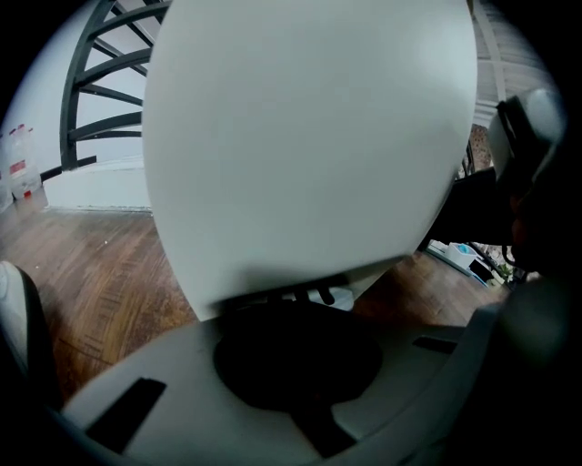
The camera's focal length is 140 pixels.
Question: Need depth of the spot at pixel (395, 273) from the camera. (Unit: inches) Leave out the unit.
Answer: 10.4

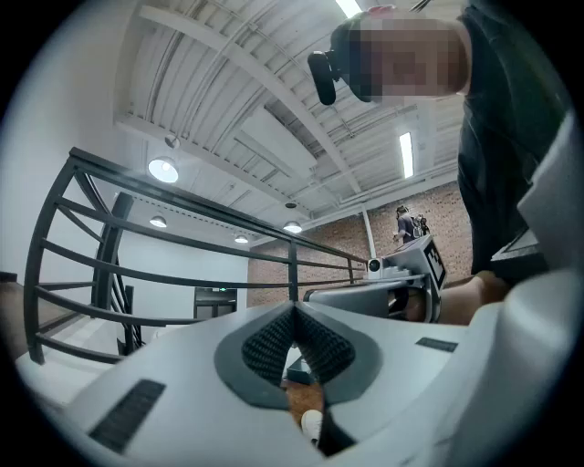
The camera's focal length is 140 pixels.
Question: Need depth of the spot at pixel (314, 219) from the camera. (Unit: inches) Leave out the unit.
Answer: 206.1

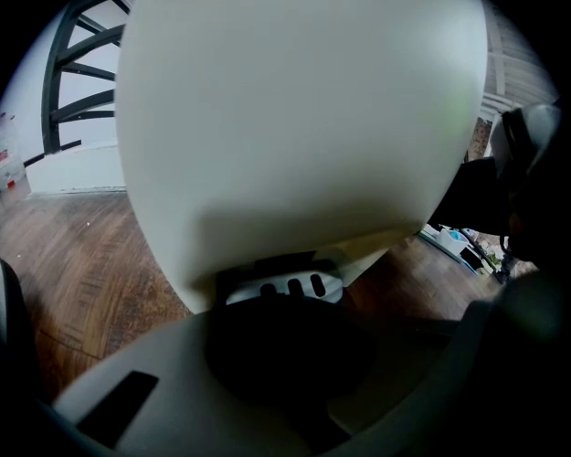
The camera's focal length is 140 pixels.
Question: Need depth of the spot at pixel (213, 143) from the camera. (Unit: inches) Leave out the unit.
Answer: 2.6

